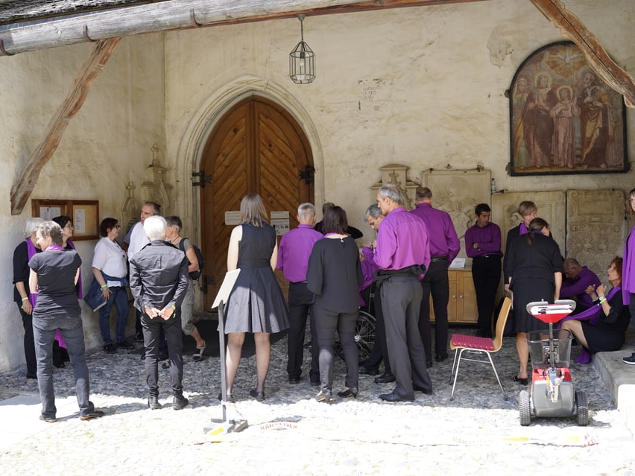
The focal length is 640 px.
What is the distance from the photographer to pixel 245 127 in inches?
384

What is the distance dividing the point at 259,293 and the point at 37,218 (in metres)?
2.58

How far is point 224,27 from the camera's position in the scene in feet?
31.1

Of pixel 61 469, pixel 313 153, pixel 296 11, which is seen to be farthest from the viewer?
pixel 313 153

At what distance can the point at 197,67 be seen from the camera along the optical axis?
964 centimetres

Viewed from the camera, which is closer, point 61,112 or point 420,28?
point 61,112

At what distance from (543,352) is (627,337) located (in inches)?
140

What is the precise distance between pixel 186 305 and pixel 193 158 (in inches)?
140

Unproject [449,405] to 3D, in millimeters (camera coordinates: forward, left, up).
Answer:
(5112, -1049, -1337)

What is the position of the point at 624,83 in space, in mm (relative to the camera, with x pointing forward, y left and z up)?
(4950, -2381, 1201)

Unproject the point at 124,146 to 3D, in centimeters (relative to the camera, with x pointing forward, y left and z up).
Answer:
(850, 255, 121)

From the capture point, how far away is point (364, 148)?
9.01 metres

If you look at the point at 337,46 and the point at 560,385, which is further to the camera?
the point at 337,46

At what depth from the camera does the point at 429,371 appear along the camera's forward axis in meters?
6.23

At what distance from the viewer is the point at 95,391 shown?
568 centimetres

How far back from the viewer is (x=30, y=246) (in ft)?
20.3

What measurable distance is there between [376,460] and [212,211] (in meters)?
6.56

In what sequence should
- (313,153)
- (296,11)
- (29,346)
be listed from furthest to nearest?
(313,153) > (29,346) > (296,11)

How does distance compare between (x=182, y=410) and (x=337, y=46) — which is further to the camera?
(x=337, y=46)

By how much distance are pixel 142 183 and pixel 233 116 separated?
1.83 metres

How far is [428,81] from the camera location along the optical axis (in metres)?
8.75

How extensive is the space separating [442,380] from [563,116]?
4.29 metres

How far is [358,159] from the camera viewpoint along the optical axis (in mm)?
9034
